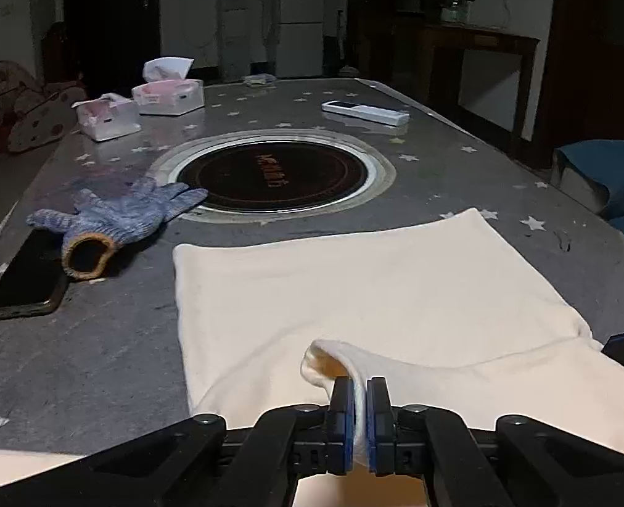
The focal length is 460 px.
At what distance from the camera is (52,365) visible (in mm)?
272

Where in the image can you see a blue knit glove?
(122, 219)

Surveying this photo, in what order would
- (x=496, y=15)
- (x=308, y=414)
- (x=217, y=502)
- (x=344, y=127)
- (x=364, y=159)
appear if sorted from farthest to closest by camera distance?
(x=496, y=15), (x=344, y=127), (x=364, y=159), (x=308, y=414), (x=217, y=502)

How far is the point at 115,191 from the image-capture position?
0.519m

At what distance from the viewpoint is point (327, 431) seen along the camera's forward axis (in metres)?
0.103

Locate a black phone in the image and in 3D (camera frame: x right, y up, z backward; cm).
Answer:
(27,284), at (-24.5, -2.3, -33.7)

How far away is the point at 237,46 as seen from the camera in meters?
4.443

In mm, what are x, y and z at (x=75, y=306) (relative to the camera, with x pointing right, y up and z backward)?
(-189, -40, -328)

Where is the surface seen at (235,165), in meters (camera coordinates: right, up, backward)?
(-0.100, 0.114, -0.585)

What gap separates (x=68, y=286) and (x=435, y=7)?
356.9 cm

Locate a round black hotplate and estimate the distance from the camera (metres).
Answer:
(269, 172), 0.565 metres

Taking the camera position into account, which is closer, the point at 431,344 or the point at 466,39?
the point at 431,344

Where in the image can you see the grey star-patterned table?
(79, 354)

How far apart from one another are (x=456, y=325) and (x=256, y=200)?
27.3 centimetres

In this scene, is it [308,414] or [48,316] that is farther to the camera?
[48,316]

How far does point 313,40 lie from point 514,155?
104.31 inches

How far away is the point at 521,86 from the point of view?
2.380 meters

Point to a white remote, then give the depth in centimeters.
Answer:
(366,112), 74.9 centimeters

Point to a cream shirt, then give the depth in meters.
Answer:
(369,292), 0.331 meters

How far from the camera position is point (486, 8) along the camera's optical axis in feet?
8.312

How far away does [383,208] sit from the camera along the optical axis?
46.7 cm

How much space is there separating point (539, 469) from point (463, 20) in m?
3.034

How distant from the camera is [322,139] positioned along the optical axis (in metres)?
0.671
